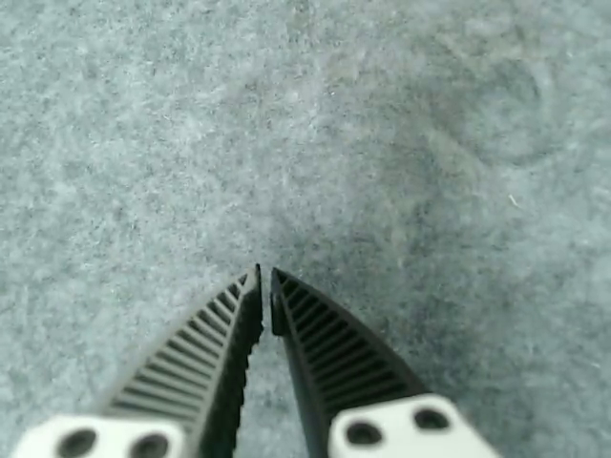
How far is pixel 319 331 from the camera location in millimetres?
101

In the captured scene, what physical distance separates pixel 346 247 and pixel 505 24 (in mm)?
105

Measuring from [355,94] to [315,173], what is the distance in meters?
0.035

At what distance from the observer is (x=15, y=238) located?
0.572 feet

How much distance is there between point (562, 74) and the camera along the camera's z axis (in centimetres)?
15.8

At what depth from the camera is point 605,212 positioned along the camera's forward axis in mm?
146

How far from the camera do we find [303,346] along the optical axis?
0.314 feet

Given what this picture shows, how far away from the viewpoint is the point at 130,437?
0.221ft

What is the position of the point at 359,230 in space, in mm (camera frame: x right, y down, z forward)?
(20, 0, 157)

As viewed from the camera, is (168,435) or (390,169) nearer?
(168,435)

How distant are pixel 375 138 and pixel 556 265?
7.6cm

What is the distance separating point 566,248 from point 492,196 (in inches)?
1.15

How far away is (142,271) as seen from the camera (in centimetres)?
16.5

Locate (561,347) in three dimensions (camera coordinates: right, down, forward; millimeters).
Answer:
(83, 38, 139)

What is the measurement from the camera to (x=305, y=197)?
0.162 m

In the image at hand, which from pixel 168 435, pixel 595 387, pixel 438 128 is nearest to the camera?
pixel 168 435

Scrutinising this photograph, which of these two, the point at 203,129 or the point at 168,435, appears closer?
the point at 168,435

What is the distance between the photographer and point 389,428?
0.069 metres

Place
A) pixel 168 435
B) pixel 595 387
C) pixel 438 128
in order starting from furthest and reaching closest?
1. pixel 438 128
2. pixel 595 387
3. pixel 168 435

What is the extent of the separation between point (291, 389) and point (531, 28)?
0.159 metres

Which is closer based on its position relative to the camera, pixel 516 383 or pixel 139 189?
pixel 516 383

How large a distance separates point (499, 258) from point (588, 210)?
0.034 metres

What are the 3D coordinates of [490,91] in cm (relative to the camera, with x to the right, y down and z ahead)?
(6.9, -5.1, 16.0)
